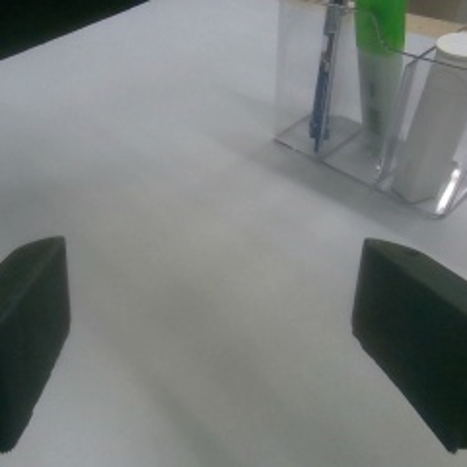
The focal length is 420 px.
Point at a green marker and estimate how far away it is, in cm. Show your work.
Pixel: (386, 26)
Edges: (360, 76), (399, 76)
Span in the image = 399 - 360 = 39 px
Real span ≈ 2.0 cm
Distance from the camera = focal length × real span / span in the image = 420 × 2.0 / 39 = 21.5 cm
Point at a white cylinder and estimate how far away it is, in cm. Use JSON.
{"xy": [466, 49], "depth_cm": 19.0}
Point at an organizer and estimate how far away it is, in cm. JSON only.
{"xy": [415, 121], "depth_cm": 21.6}
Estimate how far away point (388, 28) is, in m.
0.207
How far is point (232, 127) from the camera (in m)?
0.329
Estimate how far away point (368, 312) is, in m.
0.094
